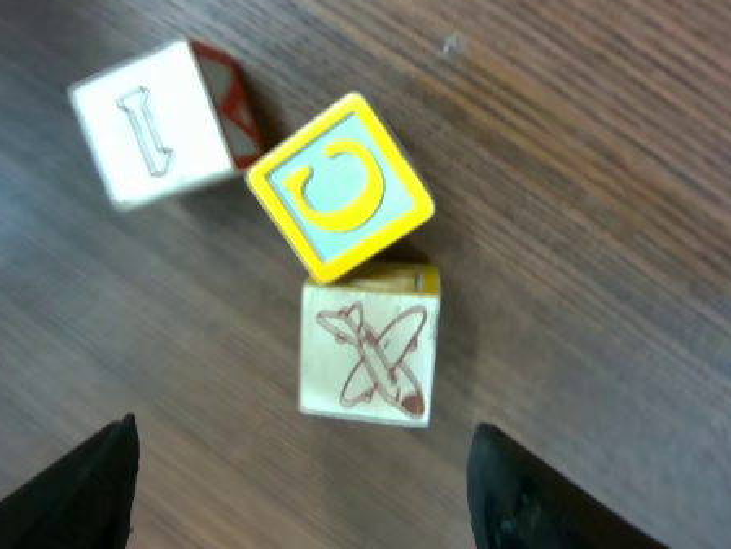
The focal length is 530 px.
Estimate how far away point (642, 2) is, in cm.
11.4
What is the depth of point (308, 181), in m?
0.108
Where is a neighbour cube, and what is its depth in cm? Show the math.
Position in the image: (337, 189)
Edges: (282, 230), (399, 148)
Size in the image = sqrt((399 - 282)**2 + (230 - 148)**2) = 143 px
True size ~ 2.9 cm
Depth = focal length * true size / size in the image = 530 * 2.9 / 143 = 10.7 cm
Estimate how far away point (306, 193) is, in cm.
10.9
